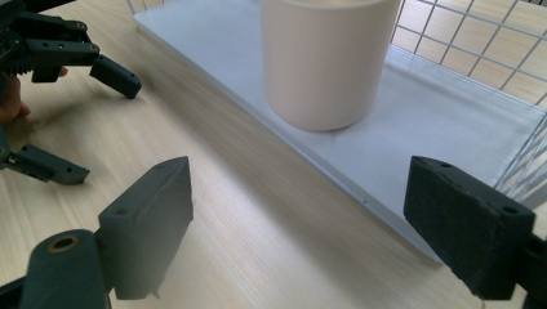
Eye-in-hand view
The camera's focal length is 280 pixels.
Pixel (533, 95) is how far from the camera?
24.3 cm.
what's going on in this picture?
a black gripper is open over a light wooden table, near a pale cylindrical container sitting on a flat grey surface with wire mesh behind it, and another black gripper is off to the left.
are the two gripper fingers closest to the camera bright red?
no, they're black.
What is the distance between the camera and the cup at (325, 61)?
15.7 cm.
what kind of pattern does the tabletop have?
it has a light wood grain pattern with fine streaks.
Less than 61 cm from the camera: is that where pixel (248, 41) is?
Yes.
